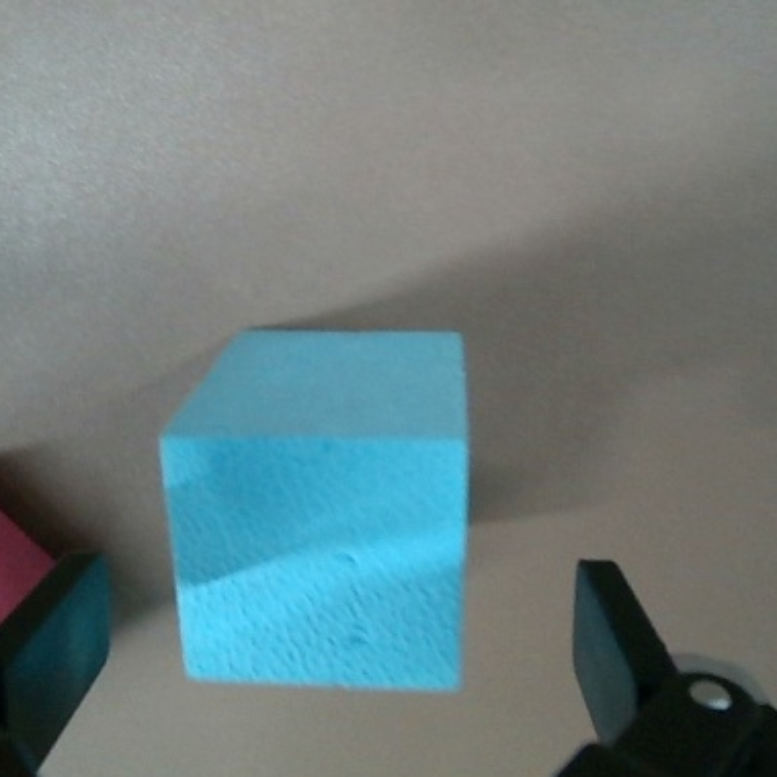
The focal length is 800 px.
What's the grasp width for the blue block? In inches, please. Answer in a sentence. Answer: It's about 2.3 inches across.
